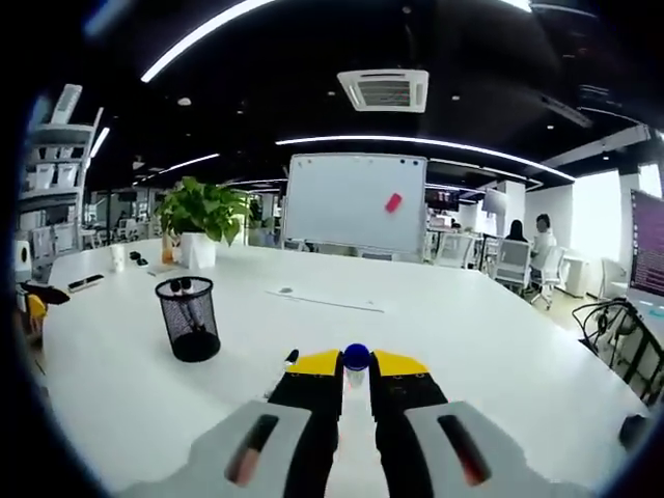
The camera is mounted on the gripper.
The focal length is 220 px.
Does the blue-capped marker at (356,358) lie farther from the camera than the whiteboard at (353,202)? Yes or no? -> No.
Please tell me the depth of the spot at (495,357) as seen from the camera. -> Approx. 0.26m.
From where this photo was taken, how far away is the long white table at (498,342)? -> Approx. 0.30m.
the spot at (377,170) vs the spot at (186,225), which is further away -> The spot at (377,170).
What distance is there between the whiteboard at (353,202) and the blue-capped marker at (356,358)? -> Approx. 1.26m.
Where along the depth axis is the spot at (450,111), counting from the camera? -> Approx. 2.43m.
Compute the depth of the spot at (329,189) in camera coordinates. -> Approx. 1.35m.
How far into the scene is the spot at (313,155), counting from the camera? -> Approx. 1.35m.
